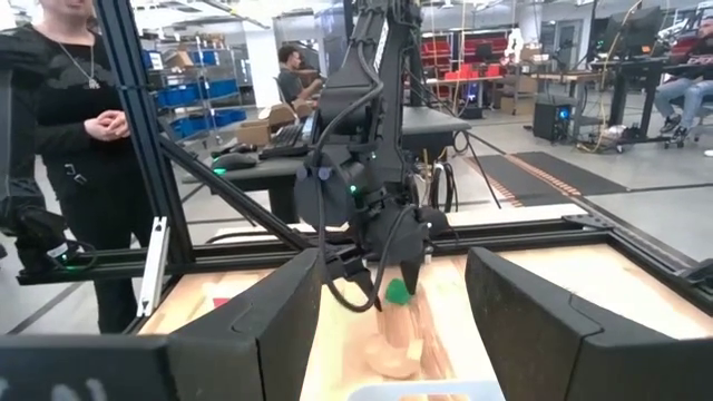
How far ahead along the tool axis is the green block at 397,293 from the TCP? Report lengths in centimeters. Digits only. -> 31.7
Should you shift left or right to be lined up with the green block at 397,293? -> right
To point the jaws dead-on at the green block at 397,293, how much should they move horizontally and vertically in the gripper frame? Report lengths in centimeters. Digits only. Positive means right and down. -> [3.8, 23.1]
